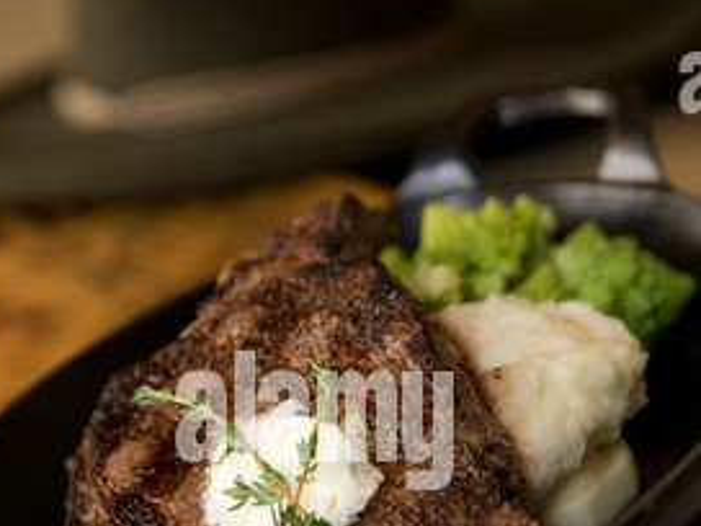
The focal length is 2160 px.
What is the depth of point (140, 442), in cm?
67.5
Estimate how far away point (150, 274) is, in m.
1.103
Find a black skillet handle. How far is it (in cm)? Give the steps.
Location: (527, 109)
Endpoints: (413, 161), (645, 122)
Span in pixels = √((645 − 413)² + (161 − 122)²) = 235 px
Actual span ≈ 8.9 cm
Depth = focal length × actual span / span in pixels = 2160 × 8.9 / 235 = 81.8 cm
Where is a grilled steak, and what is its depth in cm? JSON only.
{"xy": [161, 496], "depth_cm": 66.1}
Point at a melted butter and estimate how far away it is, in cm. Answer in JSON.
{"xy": [318, 496], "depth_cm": 63.2}
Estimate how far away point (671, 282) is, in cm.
74.9
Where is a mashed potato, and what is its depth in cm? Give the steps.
Location: (550, 377)
Endpoints: (478, 302), (609, 442)
Span in pixels = √((609 − 478)² + (442 − 302)²) = 192 px
Actual span ≈ 6.0 cm
Depth = focal length × actual span / span in pixels = 2160 × 6.0 / 192 = 67.5 cm
